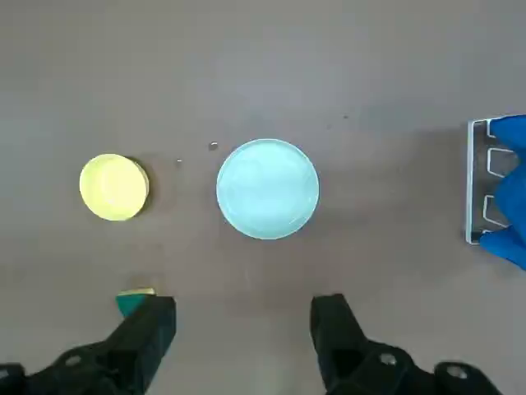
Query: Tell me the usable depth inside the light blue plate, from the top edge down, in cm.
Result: About 1.4 cm.
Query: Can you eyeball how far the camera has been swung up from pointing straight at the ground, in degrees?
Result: About 12 degrees.
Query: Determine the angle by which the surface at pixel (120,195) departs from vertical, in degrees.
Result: About 88 degrees.
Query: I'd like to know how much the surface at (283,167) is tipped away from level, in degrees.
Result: About 1 degree.
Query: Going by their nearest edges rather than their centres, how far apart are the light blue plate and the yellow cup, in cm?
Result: About 11.6 cm.
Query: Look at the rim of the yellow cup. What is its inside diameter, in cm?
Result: About 11.0 cm.
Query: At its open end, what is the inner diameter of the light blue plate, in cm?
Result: About 17.3 cm.
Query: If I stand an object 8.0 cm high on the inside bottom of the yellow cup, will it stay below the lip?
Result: No.
